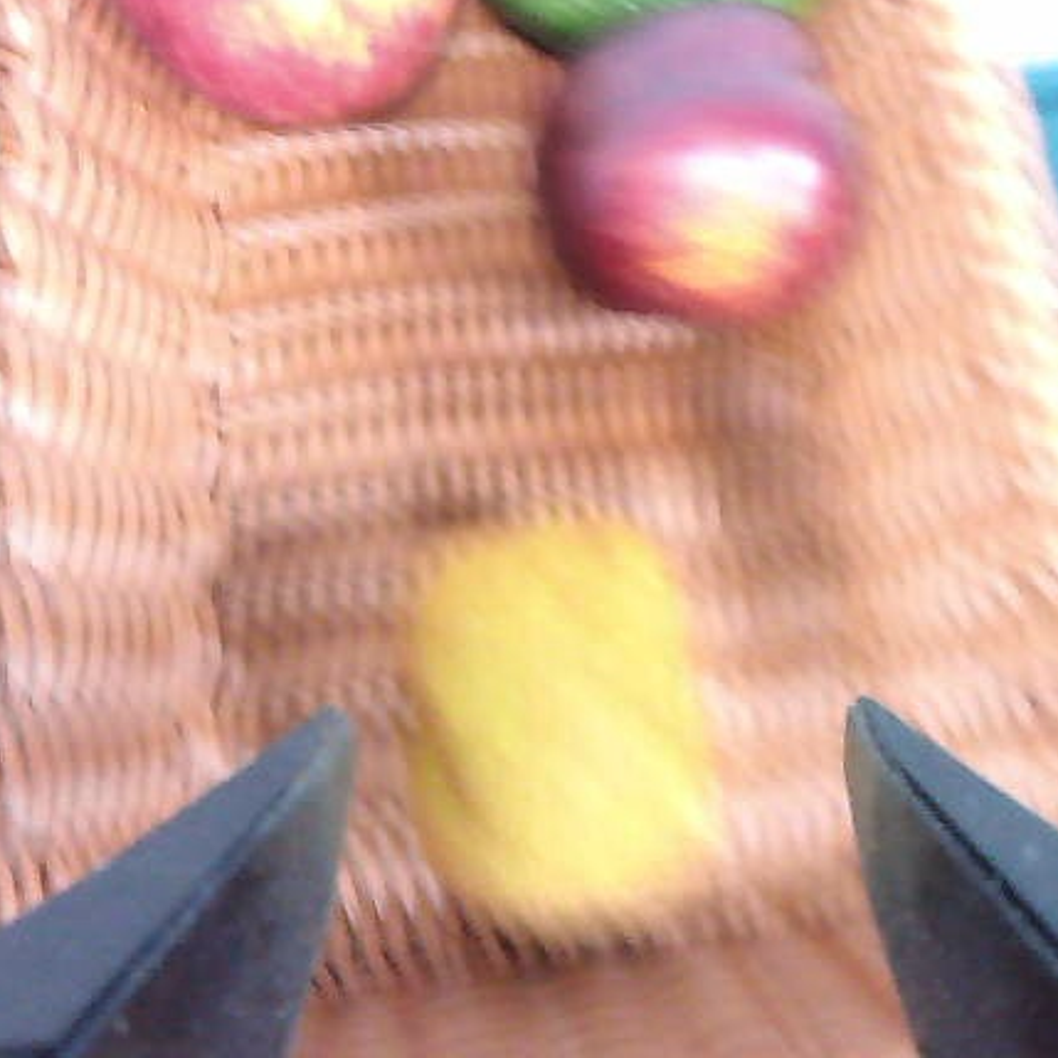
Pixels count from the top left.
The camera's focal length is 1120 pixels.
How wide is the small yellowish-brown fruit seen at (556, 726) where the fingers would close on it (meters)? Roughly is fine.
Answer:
Something like 0.05 meters.
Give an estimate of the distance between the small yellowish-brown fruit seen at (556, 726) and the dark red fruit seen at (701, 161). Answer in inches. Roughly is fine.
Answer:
Looks like 4 inches.
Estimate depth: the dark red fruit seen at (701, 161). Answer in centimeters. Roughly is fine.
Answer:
Roughly 20 centimeters.
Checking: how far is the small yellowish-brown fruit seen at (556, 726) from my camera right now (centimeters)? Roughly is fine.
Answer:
It's roughly 18 centimeters from the lens.
